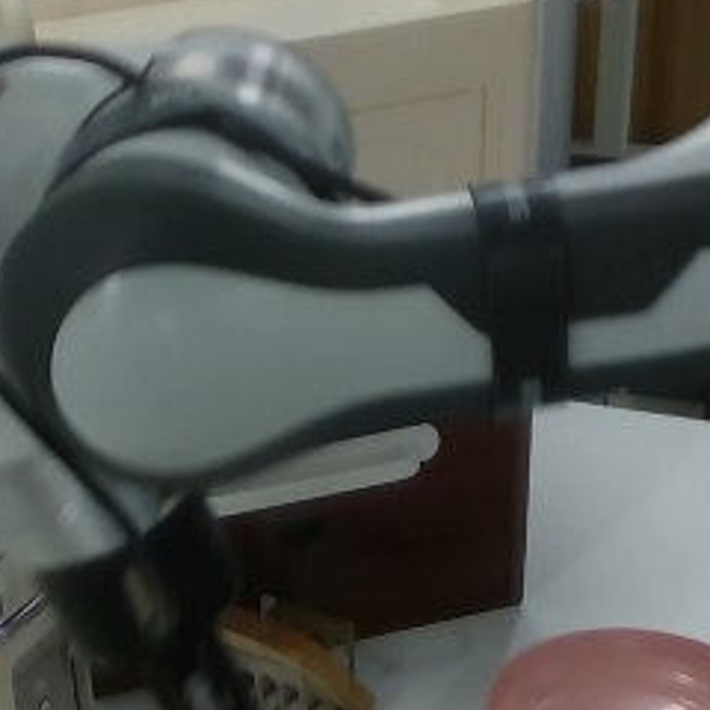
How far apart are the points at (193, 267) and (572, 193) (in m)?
0.11
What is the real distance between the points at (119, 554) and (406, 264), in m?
0.23
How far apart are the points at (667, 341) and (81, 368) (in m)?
0.16
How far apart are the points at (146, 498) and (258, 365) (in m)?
0.15
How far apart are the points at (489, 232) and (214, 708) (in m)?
0.26
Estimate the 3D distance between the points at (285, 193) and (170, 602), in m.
0.20
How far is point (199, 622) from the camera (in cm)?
68.1
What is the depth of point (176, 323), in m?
0.49
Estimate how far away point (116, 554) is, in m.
0.69
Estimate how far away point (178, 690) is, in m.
0.69
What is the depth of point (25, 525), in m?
0.65
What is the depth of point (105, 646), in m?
0.68
